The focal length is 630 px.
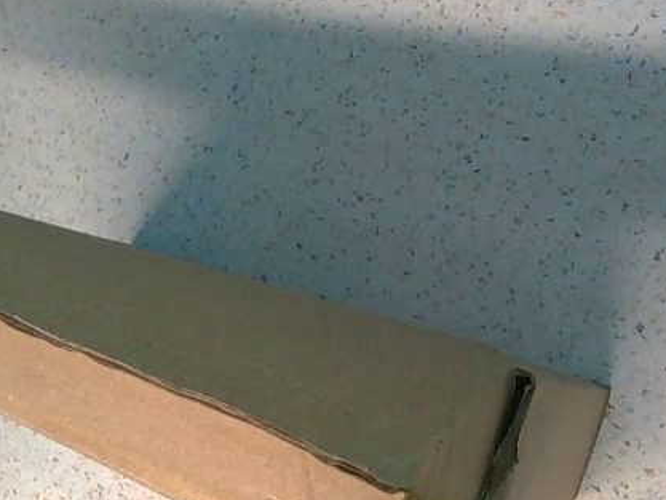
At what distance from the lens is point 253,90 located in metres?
0.374

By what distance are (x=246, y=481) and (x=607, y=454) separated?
18.4 cm

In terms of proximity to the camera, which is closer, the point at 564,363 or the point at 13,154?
the point at 564,363

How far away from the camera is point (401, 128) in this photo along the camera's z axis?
321mm

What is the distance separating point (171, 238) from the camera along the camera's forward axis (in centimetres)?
37.8

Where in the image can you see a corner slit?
(508, 435)

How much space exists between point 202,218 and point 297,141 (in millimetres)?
72

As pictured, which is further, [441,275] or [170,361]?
[441,275]

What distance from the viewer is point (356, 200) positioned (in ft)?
1.062

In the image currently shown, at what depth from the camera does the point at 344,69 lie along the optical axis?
346 millimetres

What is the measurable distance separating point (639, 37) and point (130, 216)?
0.973 feet

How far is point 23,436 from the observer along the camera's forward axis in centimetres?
40.1

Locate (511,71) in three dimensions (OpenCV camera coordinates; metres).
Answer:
(0.086, -0.085, 0.299)

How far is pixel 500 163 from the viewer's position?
291 mm

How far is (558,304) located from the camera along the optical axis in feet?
0.863

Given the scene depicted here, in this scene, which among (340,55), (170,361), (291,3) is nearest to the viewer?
(170,361)

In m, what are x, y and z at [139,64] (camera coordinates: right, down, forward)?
(-0.121, -0.116, 0.424)

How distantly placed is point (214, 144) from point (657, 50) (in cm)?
23.9
